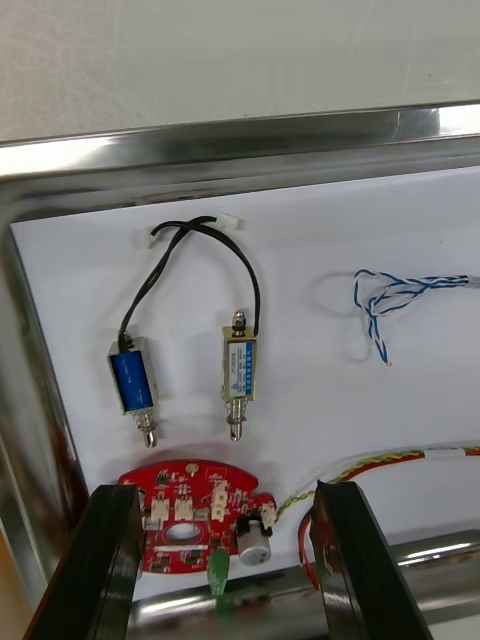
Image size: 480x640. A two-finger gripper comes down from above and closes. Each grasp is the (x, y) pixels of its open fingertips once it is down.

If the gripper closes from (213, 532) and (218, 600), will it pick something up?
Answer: No

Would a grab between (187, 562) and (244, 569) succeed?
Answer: Yes

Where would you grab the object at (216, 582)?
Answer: [[188, 562], [243, 569]]

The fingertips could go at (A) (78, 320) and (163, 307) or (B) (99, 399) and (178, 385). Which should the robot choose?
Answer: B

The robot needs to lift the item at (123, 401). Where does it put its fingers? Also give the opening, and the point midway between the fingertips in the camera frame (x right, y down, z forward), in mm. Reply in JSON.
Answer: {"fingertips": [[94, 392], [179, 373]], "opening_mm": 39, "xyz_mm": [-42, 32, 176]}

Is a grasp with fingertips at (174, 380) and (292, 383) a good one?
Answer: Yes

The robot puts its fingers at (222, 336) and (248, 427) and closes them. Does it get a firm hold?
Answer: No

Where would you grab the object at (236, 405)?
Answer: [[195, 383], [272, 385]]

